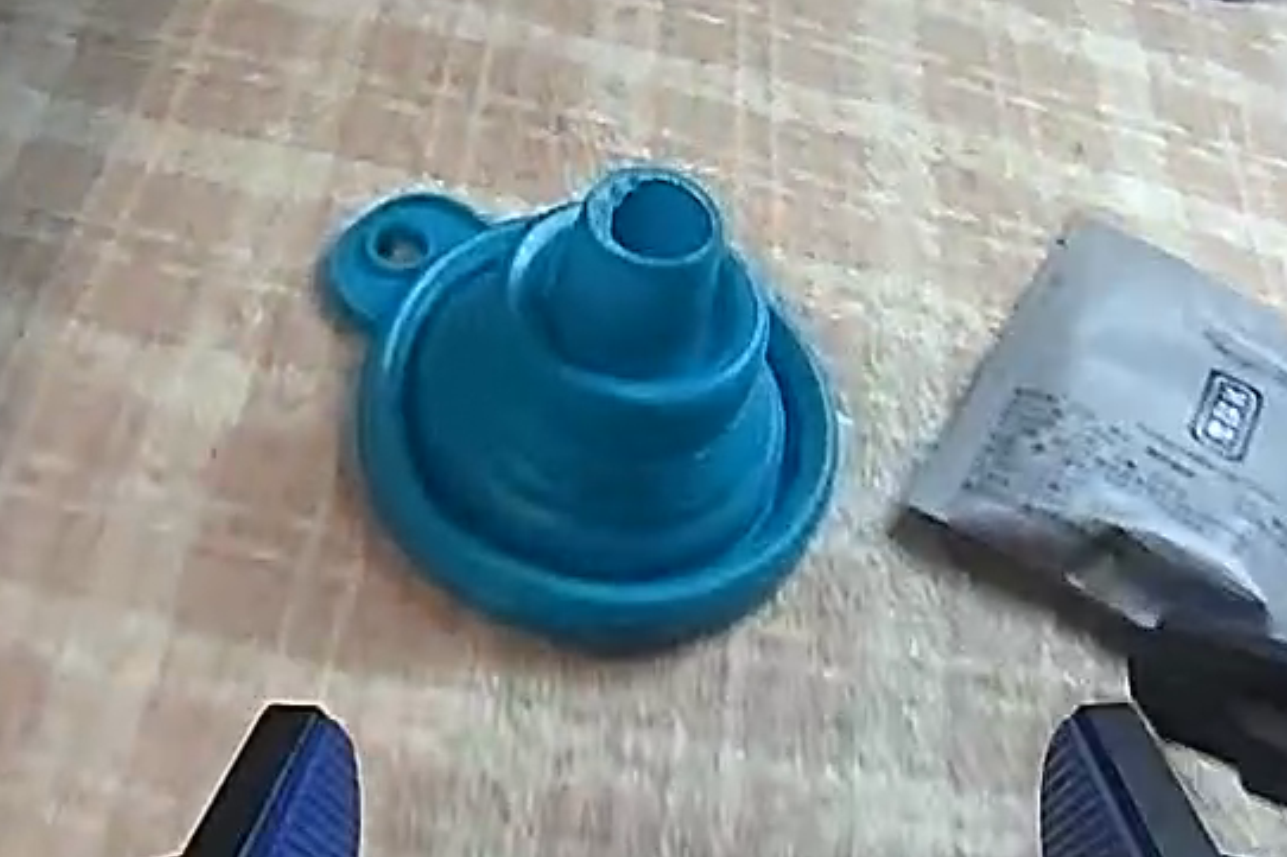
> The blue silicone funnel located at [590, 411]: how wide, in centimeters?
Approximately 6.3 cm.
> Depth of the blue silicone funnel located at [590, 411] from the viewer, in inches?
Approximately 6.5 in.
